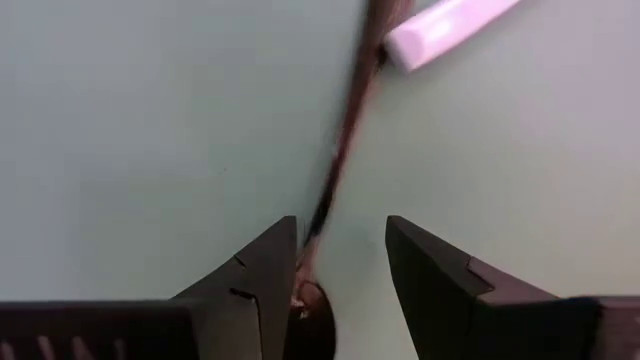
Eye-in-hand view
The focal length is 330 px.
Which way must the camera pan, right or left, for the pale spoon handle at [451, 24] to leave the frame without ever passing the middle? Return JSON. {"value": "left"}
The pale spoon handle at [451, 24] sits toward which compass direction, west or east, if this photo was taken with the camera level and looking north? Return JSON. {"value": "east"}
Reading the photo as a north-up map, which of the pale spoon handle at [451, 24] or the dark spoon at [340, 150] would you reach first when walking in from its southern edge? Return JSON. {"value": "the dark spoon"}
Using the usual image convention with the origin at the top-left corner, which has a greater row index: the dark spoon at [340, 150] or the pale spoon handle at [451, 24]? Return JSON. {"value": "the dark spoon"}
